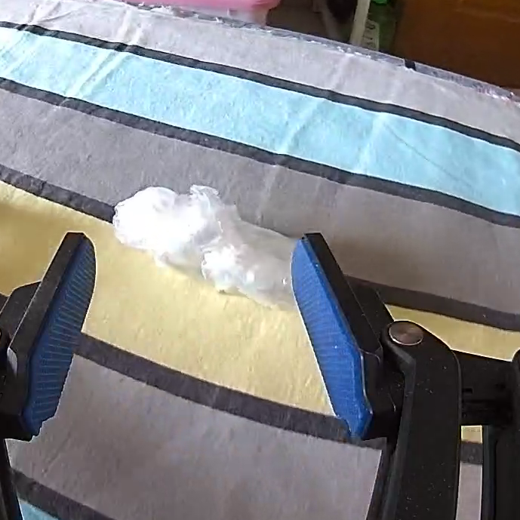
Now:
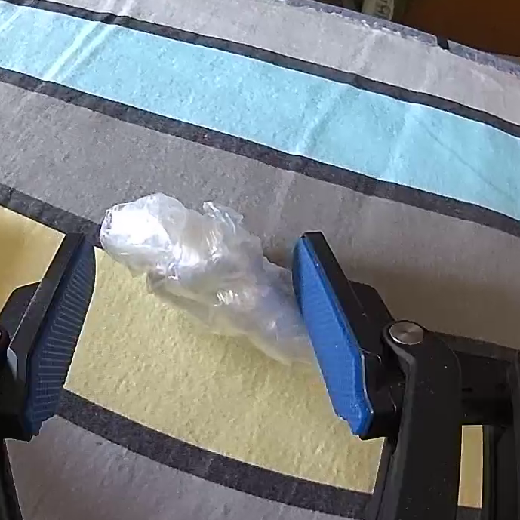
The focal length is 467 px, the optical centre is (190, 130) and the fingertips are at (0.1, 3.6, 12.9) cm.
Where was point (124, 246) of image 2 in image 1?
[135, 228]
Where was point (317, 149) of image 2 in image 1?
[298, 148]
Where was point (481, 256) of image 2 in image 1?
[440, 231]
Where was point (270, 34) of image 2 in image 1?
[259, 59]
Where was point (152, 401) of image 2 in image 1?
[166, 344]
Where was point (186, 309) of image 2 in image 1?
[191, 273]
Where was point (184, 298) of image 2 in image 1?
[189, 265]
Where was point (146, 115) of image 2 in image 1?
[155, 124]
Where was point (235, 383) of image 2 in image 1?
[235, 328]
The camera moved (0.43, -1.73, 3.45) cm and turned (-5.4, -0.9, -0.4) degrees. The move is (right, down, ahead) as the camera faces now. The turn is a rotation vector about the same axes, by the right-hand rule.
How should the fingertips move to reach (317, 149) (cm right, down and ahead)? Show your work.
Match in image 1: (298, 148)
Lens distortion: small
Without the rotation = (298, 148) rotated by (5.4, 0.9, 0.4) degrees = (306, 105)
Shift in y = 105 - 149 = -44 px
Pixels from centre = 105 - 130 = -25 px
Depth = (focal length * move down - pixels from centre * move ahead) / shift = (467 * (-1.73) - (-25) * 3.45) / (-44) = (-807.91 - (-86.25)) / (-44) = -721.66 / (-44) = 16.4 cm
Right of the camera = (x - centre x) * depth / focal length = (317 - 190) * 16.4 / 467 = 4.5 cm
Down from the camera = (y - centre y) * depth / focal length = (149 - 130) * 16.4 / 467 = 0.7 cm
From the fingertips = (right, down, depth) - fingertips = (4.5, 0.7, 16.4) - (0.1, 3.6, 12.9) = (4.4, -2.9, 3.5) cm
Between the fingers? no
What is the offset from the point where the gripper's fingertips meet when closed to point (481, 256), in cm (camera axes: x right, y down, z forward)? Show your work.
Match in image 1: (440, 231)
Lens distortion: too large to triangulate
Depth: about 13.1 cm
Right of the camera: about 9.8 cm
Down from the camera: about 4.3 cm
From the fingertips = (right, down, depth) - fingertips = (9.8, 4.3, 13.1) - (0.1, 3.6, 12.9) = (9.7, 0.7, 0.2) cm
Between the fingers? no
